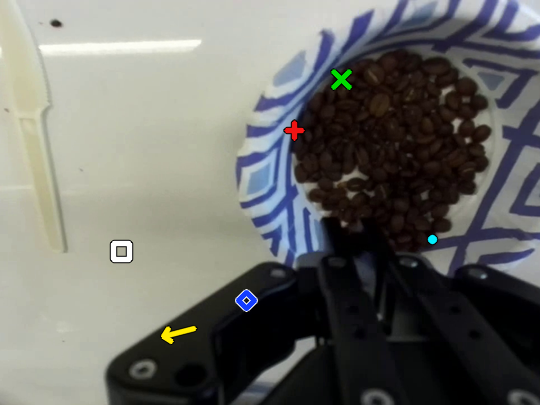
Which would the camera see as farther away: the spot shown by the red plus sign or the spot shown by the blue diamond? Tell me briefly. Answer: The spot shown by the red plus sign, by depth.
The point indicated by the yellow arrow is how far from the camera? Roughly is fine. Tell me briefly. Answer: Somewhere near 9cm.
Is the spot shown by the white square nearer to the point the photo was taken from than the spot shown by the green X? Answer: no
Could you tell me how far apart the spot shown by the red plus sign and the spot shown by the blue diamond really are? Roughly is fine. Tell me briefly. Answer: Approximately 11cm.
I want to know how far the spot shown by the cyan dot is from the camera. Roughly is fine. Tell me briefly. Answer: Somewhere near 23cm.
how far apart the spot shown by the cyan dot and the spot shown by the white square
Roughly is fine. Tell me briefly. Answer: Best guess: 18cm.
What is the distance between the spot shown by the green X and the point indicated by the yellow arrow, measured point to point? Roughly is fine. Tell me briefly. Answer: Roughly 14cm in a straight line.
